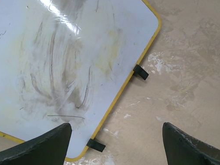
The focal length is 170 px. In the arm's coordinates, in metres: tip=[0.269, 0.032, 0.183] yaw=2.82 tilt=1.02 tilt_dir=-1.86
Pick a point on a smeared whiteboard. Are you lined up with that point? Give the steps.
Smeared whiteboard: pixel (49, 57)
Where the gripper would land, going straight down: (124, 128)
Gap right in the picture ~ -0.102 m
Gap up in the picture ~ 0.097 m
Picture right, in the arm's axes = (cos(yaw), sin(yaw)) = (cos(2.82), sin(2.82)) = (-0.949, 0.316)
Picture up, in the arm's axes = (-sin(yaw), cos(yaw)) = (-0.316, -0.949)
Move = gap right * picture right + gap up * picture up = -0.102 * (-0.949, 0.316) + 0.097 * (-0.316, -0.949) = (0.066, -0.124) m
Goal = tip + move = (0.269, 0.032) + (0.066, -0.124) = (0.335, -0.092) m
Length of the move = sqrt(0.066**2 + (-0.124)**2) = 0.140 m
Lined up (within 0.02 m)? 0.140 >= 0.02, so no
